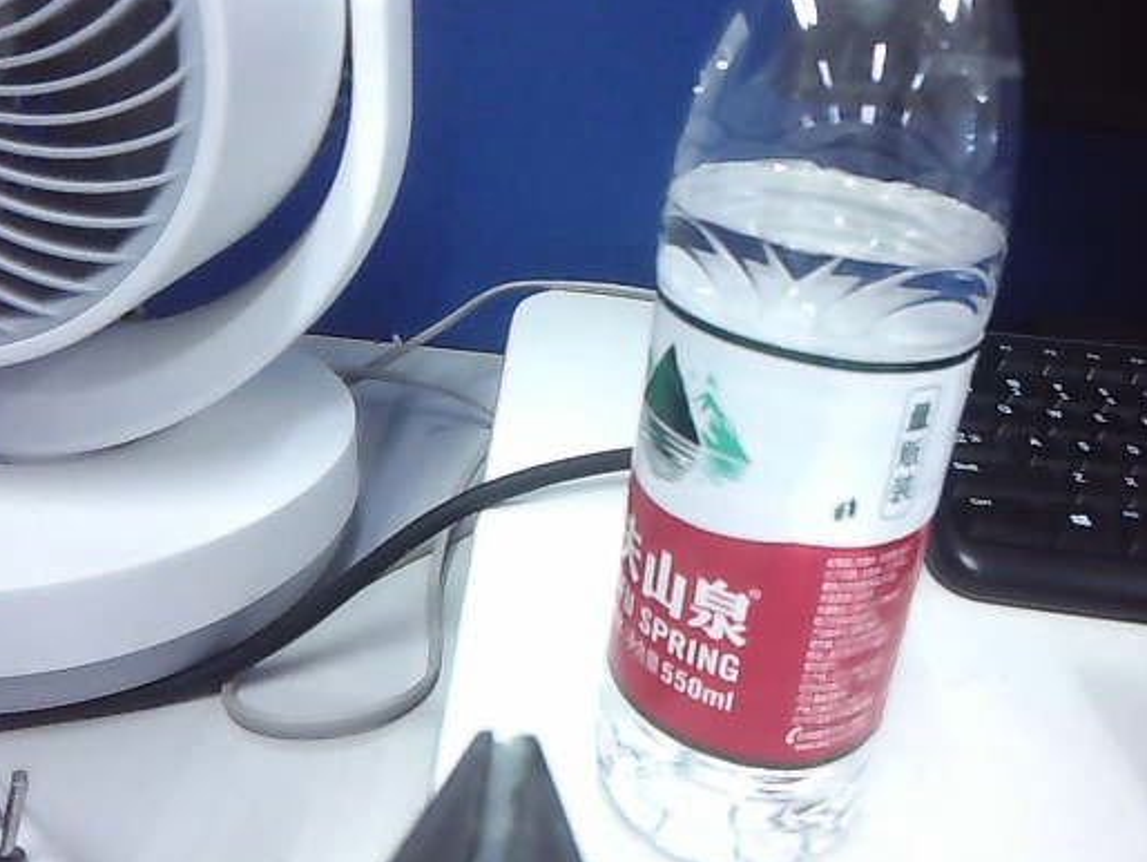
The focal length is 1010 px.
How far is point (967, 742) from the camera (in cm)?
26.8
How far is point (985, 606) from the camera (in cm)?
32.0
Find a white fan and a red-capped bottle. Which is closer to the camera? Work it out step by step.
White fan: at (110, 12), depth ≈ 24.7 cm
Red-capped bottle: at (840, 190), depth ≈ 16.6 cm
Depths: 16.6 < 24.7
Closer to the camera: red-capped bottle
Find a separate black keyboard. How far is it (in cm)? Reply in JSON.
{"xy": [1123, 481], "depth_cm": 35.2}
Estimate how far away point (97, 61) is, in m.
0.25
